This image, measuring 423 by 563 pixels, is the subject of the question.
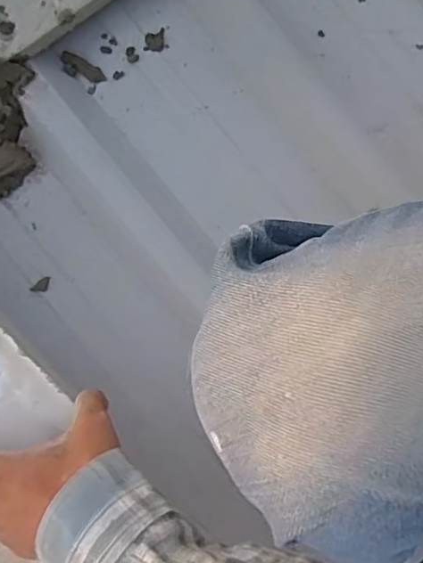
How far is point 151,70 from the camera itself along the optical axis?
56.2 cm

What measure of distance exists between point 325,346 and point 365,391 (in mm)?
19

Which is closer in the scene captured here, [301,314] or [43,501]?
[301,314]

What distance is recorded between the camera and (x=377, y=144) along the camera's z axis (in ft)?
1.86

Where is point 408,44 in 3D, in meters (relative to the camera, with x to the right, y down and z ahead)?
(0.223, -0.269, 0.568)

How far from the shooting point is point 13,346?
0.44m

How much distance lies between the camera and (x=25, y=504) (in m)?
0.39

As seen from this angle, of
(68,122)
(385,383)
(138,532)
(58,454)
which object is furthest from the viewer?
(68,122)

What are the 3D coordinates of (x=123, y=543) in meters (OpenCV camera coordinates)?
(-0.047, 0.146, 0.357)

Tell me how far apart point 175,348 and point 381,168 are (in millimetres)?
286

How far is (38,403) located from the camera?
44.6 cm

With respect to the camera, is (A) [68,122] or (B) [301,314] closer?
(B) [301,314]

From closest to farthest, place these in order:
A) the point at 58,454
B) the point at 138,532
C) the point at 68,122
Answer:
1. the point at 138,532
2. the point at 58,454
3. the point at 68,122

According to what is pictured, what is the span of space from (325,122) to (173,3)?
0.20 metres

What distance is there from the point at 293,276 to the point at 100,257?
1.325 ft

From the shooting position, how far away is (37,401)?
446mm

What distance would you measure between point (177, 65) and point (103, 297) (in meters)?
0.25

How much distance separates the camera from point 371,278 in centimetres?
19.3

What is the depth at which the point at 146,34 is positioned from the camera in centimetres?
55.3

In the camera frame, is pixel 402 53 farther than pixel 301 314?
Yes

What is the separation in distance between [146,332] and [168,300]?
0.125ft

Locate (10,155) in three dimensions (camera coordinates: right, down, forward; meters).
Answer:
(-0.191, -0.126, 0.547)

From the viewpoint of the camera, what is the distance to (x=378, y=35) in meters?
0.56
